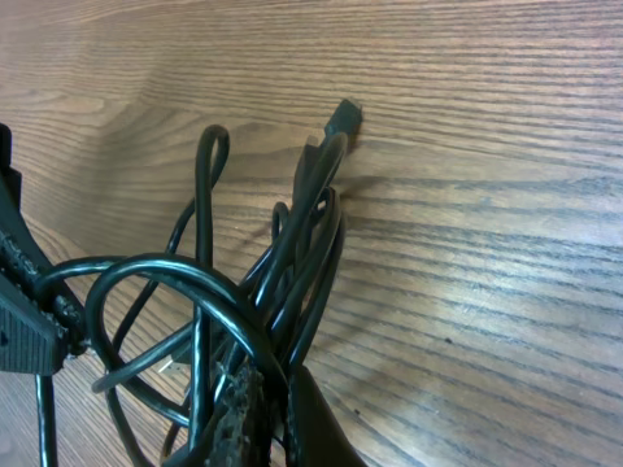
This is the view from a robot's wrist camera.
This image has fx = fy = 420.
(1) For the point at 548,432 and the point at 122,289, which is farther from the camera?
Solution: point at 122,289
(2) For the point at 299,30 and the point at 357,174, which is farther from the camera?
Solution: point at 299,30
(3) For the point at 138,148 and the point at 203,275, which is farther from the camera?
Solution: point at 138,148
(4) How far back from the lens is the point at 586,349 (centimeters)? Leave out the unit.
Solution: 15.1
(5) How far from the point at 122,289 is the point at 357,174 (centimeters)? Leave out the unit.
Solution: 18.3
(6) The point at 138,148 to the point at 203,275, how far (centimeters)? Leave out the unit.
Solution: 25.3
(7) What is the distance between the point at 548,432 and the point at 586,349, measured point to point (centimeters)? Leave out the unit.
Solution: 3.2
